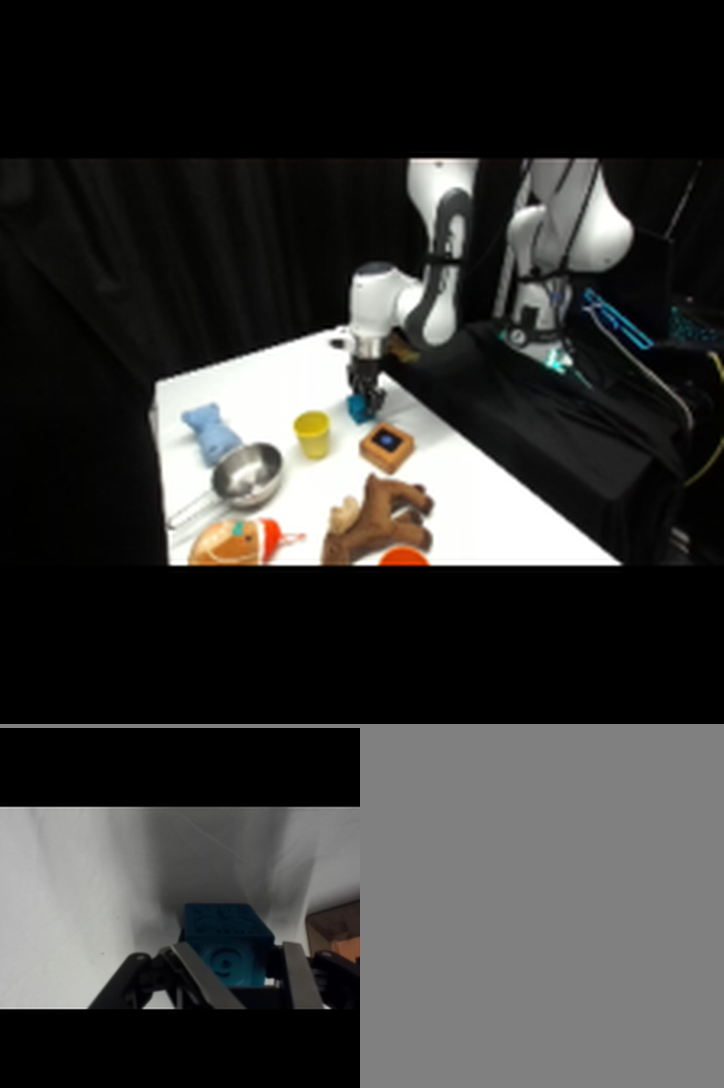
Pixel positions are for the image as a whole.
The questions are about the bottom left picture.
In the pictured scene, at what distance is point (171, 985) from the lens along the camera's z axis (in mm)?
103

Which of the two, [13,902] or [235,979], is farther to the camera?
[13,902]

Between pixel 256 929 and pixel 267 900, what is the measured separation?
5.1 centimetres

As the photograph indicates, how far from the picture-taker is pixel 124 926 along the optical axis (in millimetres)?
177

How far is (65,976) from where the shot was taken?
20.3 centimetres

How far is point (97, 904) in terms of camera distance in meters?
0.17

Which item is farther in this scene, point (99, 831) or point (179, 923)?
point (179, 923)

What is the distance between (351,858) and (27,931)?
0.925ft

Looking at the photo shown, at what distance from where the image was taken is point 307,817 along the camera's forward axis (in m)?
0.14

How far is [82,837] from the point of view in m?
0.15

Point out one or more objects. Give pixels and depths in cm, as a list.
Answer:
- wooden block (338,932): 14.0 cm
- blue cube (221,929): 12.4 cm

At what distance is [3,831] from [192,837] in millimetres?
145

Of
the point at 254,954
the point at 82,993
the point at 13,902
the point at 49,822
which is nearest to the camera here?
the point at 254,954

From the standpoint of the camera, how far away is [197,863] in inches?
6.04

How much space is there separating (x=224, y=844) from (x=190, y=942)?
80 mm

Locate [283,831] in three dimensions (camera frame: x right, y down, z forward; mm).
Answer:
(75, -58, 142)

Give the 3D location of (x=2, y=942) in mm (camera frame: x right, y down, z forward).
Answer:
(-174, 31, 189)

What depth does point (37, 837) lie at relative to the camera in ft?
0.49
